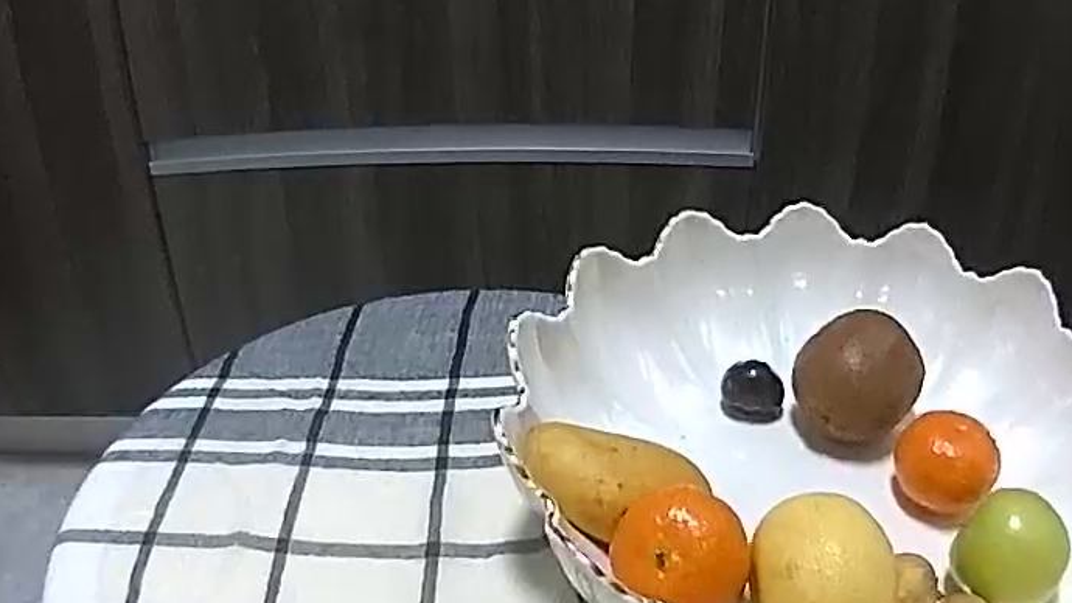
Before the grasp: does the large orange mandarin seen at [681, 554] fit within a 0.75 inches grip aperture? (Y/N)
N
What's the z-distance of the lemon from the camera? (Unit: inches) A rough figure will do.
12
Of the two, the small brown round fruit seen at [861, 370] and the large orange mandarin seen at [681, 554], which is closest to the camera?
large orange mandarin
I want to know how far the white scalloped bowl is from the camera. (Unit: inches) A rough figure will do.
17
